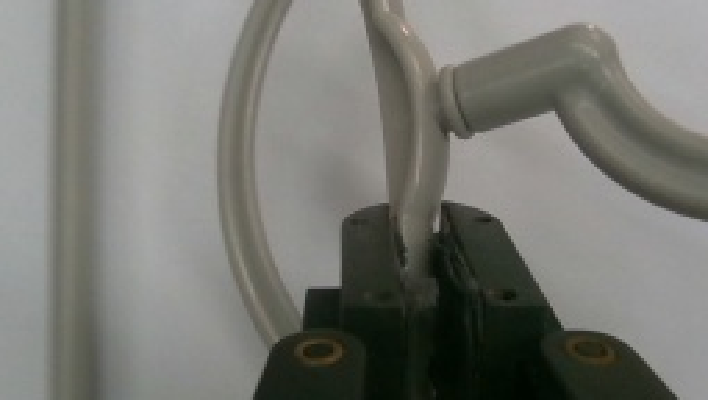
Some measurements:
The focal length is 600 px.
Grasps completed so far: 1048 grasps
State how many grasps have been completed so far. 1048 grasps have been completed so far.
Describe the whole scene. A black gripper with two jaws reaches up from the bottom of the view, with a glossy beige-grey piece between its jaws. Other smooth tubes in the same colour curve to the left and right, and a straight vertical one stands at the far left. The background is a plain, pale grey surface.
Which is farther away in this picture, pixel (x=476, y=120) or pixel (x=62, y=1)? pixel (x=62, y=1)
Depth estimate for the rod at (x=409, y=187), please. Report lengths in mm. 102 millimeters
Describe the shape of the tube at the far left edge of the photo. It is a straight, upright bar.
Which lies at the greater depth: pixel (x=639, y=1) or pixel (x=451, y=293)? pixel (x=639, y=1)
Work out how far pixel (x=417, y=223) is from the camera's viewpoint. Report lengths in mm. 101 millimeters
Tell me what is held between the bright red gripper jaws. The jaws are black, not red; a beige-grey piece is between them.
